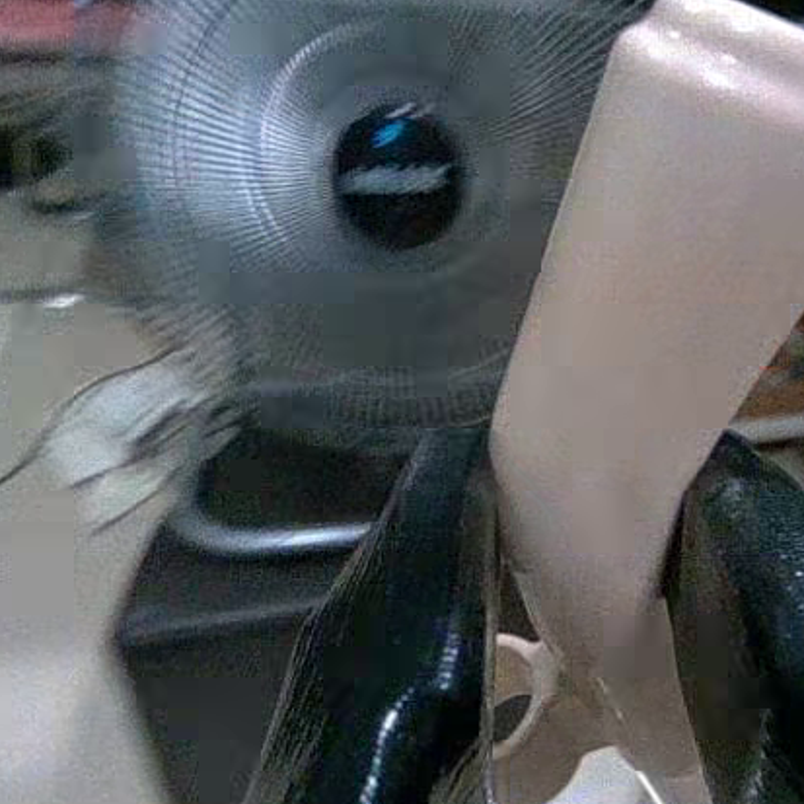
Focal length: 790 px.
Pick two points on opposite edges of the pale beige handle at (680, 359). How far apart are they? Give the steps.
Actual size ≈ 6.8 cm
Opposite edges: (585, 673), (782, 24)
Size in the image = sqrt((782 - 585)^2 + (673 - 24)^2) = 678 px
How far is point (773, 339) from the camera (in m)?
0.068
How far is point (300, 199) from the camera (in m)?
0.581
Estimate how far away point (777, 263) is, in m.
0.066
